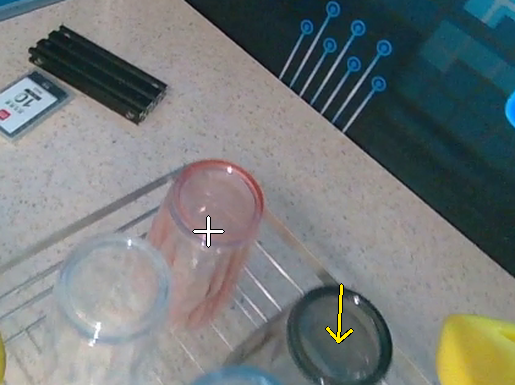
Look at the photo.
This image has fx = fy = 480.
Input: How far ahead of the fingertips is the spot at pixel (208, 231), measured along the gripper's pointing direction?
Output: 169 mm.
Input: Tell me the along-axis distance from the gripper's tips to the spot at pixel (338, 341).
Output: 121 mm.
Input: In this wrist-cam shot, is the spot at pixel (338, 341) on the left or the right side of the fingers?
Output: Right.
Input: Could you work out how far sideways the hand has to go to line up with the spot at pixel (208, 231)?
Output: Left 4 mm.
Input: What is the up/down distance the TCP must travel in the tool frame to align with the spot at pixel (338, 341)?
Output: Down 130 mm.
